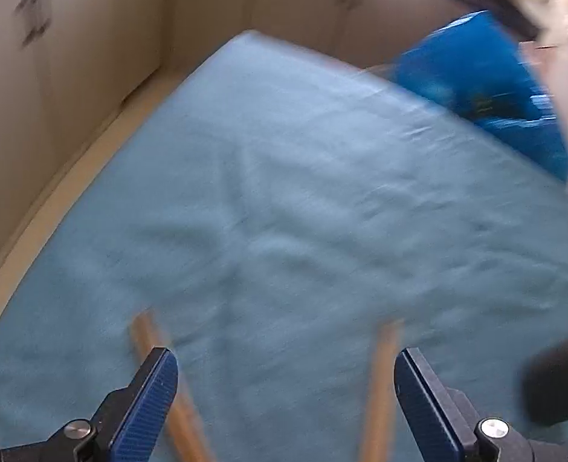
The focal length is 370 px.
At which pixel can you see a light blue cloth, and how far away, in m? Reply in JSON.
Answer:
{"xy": [290, 214], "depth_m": 0.318}

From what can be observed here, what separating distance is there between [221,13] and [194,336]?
1488 millimetres

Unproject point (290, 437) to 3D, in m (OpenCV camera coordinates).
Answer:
(0.004, 0.131, 0.211)

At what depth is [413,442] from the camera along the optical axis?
0.23 meters

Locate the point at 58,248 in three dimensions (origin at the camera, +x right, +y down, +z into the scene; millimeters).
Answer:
(-172, 11, 245)

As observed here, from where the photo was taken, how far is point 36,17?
68.6cm

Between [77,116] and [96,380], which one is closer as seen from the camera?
[96,380]

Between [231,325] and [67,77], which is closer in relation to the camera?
[231,325]

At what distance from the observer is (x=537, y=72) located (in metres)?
0.99

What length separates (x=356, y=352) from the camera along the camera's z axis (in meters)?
0.26

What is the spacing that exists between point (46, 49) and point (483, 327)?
114.9 cm

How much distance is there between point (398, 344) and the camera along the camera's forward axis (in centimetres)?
26.9

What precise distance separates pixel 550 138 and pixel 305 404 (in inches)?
25.10

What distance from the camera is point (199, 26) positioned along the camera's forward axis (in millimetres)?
1409

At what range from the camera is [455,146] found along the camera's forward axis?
1.510 feet

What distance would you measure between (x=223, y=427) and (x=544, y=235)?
0.45 metres

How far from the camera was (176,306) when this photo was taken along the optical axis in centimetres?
24.6

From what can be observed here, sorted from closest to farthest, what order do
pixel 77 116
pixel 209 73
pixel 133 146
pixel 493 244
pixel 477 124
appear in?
pixel 133 146 → pixel 493 244 → pixel 209 73 → pixel 477 124 → pixel 77 116
